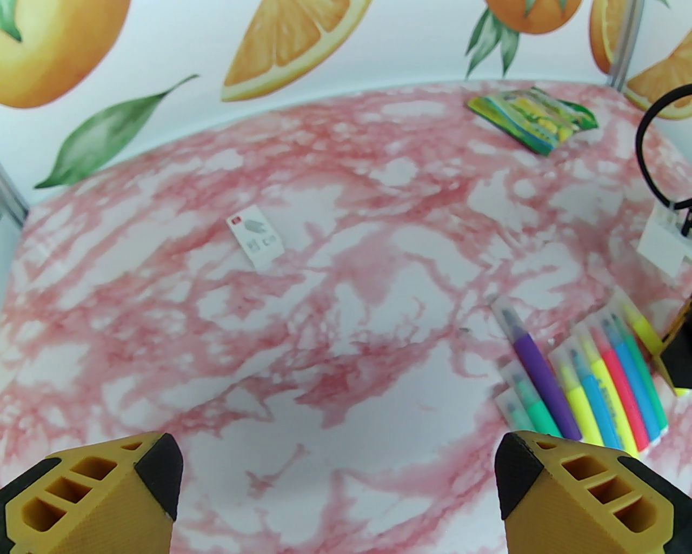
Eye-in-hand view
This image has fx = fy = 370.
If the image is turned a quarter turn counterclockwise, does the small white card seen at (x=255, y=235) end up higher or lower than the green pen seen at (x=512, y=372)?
Lower

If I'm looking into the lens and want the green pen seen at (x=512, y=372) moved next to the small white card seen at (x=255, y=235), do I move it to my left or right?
Right

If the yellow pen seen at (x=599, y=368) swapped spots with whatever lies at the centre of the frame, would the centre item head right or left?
Right

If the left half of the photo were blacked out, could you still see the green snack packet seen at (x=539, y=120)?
Yes

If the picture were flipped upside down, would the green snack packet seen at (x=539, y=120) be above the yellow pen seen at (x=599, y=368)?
No

